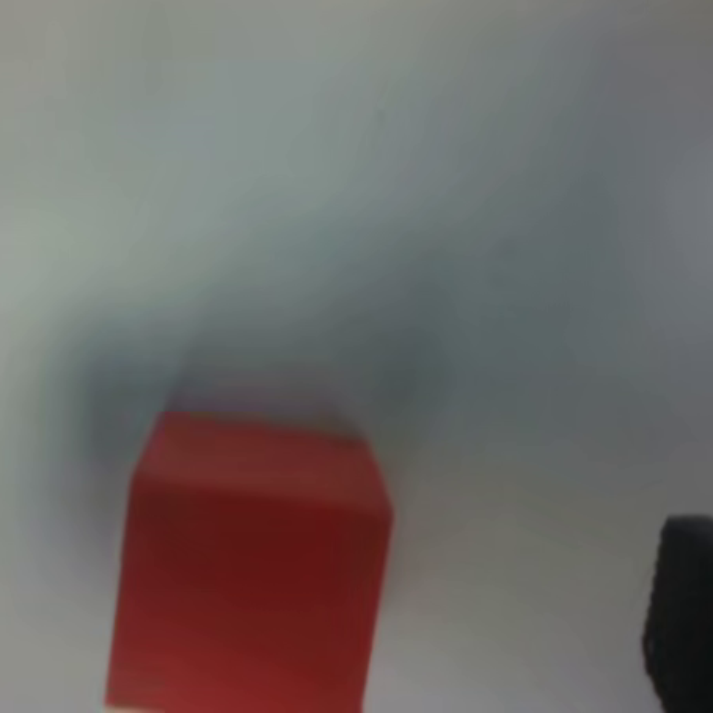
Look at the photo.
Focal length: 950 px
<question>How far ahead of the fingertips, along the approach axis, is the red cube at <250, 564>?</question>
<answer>2.1 cm</answer>
